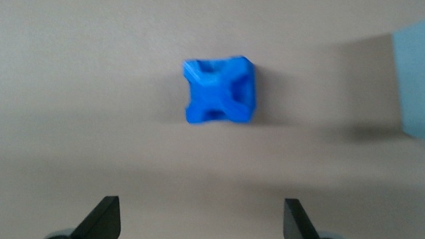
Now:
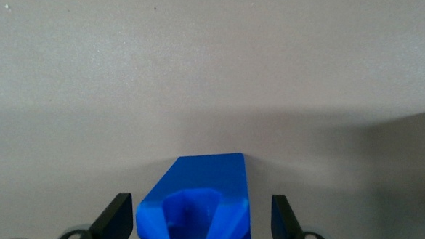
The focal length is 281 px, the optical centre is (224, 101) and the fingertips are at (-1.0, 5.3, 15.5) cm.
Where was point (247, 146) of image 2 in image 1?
[249, 50]
